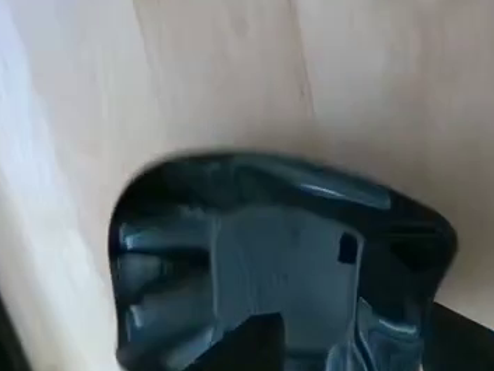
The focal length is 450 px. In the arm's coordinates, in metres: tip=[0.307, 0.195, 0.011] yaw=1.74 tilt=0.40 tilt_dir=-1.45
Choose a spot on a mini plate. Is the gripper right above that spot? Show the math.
Mini plate: pixel (272, 286)
Where the gripper would land: (346, 318)
Error right in the picture ≈ -0.017 m
Error up in the picture ≈ 0.009 m
Picture right, in the arm's axes = (cos(yaw), sin(yaw)) = (cos(1.74), sin(1.74)) = (-0.168, 0.986)
Picture up, in the arm's axes = (-sin(yaw), cos(yaw)) = (-0.986, -0.168)
Move = error right × picture right + error up × picture up = -0.017 × (-0.168, 0.986) + 0.009 × (-0.986, -0.168) = (-0.006, -0.018) m
Target = tip + move = (0.307, 0.195) + (-0.006, -0.018) = (0.301, 0.177) m
Length of the move = √((-0.006)² + (-0.018)²) = 0.019 m
Lined up (within 0.02 m)? 0.019 < 0.02, so yes
